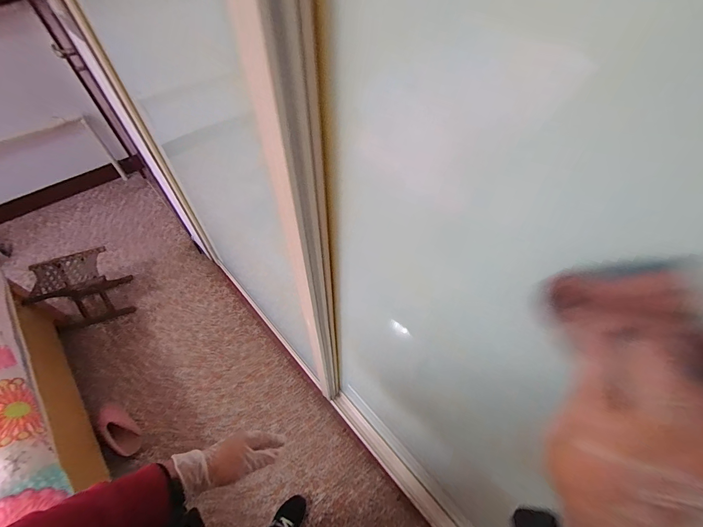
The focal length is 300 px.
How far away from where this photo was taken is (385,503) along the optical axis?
40.95 inches

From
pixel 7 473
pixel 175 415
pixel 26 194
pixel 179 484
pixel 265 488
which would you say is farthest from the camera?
pixel 26 194

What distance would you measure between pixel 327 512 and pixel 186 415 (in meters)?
0.631

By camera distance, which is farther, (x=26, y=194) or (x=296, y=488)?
(x=26, y=194)

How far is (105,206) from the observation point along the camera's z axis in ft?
5.720

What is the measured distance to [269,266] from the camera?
1534 mm

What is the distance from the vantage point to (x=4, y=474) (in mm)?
669

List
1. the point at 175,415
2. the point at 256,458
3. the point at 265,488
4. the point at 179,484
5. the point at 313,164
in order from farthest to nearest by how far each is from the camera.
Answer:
the point at 175,415 → the point at 265,488 → the point at 256,458 → the point at 179,484 → the point at 313,164

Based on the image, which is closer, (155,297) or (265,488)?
(265,488)

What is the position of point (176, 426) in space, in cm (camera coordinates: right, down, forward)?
(-66.2, 61.8, 113.5)

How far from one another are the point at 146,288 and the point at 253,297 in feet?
1.809

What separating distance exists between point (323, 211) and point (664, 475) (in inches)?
14.22

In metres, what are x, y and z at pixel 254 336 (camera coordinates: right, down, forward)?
(-0.442, 0.333, 1.368)

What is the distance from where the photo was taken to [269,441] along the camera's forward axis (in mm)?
479

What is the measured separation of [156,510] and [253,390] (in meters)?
0.923

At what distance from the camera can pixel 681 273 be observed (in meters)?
0.149

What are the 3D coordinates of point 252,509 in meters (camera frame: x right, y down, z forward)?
(-0.333, 0.825, 1.004)

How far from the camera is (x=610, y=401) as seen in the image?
16.9cm

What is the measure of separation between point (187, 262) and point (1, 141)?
3.335ft

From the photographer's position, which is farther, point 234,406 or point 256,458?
point 234,406

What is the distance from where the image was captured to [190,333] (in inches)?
53.71

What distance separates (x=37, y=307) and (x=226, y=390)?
82.7 cm

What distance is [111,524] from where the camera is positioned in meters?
0.335
